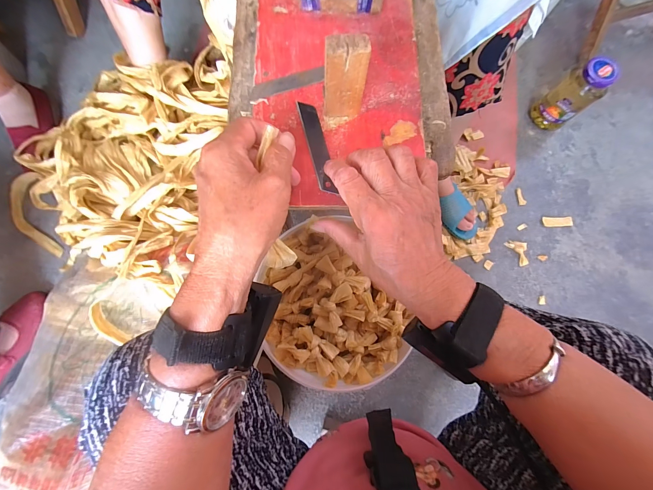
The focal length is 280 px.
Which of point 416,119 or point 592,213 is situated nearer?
point 416,119

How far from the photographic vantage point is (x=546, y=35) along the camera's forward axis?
0.879 m

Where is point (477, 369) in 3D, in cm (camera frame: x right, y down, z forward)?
(11.4, 9.4, 21.4)

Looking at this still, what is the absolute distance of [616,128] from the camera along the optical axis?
83.1cm

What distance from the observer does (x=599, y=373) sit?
0.194m

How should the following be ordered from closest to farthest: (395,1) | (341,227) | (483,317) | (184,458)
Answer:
(184,458) → (483,317) → (341,227) → (395,1)

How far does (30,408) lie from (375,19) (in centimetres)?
75.4

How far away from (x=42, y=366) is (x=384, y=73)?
715 millimetres

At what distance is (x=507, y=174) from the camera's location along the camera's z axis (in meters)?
0.761

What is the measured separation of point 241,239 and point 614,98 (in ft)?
3.901

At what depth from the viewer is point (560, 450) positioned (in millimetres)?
194

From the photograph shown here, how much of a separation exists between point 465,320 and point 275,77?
28.6 cm

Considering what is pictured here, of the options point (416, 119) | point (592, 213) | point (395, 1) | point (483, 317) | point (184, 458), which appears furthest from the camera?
point (592, 213)

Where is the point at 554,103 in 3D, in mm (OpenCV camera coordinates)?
(586, -364, 726)

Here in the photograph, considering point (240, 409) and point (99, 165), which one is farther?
point (99, 165)

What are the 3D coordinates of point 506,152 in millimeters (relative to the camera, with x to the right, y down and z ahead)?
(497, -254, 779)

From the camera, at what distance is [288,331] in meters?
0.436

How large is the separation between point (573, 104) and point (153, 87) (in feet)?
3.234

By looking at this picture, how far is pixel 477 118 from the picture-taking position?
2.576 ft

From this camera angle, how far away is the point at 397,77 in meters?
0.291

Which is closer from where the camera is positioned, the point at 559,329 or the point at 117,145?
the point at 559,329

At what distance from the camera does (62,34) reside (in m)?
0.883

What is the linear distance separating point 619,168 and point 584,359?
91.8cm
